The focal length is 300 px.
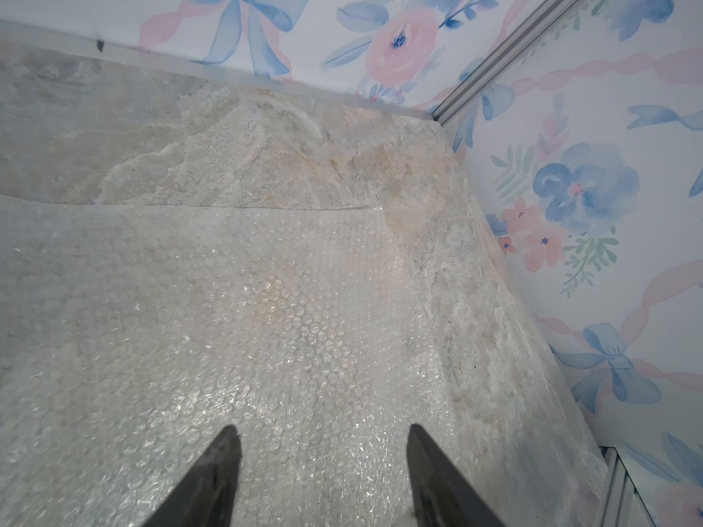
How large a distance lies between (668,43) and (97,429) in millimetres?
819

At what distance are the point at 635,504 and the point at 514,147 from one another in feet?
2.191

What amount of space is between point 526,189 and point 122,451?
744 mm

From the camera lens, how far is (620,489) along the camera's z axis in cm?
57.0

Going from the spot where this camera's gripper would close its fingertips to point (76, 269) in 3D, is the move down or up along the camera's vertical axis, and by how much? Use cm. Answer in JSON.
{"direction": "up", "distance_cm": 4.8}

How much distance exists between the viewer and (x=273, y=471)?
221 mm

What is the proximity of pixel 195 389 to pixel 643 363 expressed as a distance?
2.411 ft

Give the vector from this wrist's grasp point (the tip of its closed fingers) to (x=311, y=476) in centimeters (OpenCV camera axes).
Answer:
(-2.5, 11.1, 14.3)

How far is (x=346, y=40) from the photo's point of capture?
41.8 centimetres

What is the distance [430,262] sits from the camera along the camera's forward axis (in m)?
0.452

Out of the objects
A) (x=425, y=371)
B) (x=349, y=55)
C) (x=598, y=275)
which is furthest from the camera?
(x=598, y=275)

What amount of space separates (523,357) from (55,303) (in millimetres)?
608

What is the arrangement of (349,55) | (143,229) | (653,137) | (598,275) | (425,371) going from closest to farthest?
(143,229) < (425,371) < (349,55) < (653,137) < (598,275)

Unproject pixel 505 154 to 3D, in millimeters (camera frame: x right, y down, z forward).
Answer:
(325, -219, 672)

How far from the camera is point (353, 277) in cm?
34.0

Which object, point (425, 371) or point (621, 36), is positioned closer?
point (425, 371)

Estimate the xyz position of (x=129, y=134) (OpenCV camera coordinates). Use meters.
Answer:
(-0.195, -0.106, 0.242)

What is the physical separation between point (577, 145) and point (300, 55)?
1.708ft

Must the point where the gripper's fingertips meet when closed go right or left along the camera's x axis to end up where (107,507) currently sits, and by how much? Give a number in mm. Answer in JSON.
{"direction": "left", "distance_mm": 136}

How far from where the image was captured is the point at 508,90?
649 mm

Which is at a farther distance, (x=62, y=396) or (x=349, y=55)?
(x=349, y=55)

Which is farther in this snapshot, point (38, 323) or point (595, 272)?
point (595, 272)

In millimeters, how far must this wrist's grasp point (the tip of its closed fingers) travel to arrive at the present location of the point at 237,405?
160

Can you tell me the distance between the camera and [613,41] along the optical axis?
53.5cm

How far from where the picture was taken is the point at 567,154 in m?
0.600

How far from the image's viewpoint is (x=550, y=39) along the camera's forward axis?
0.588 m

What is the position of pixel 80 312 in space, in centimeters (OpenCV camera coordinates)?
(-18.2, 3.1, 18.1)
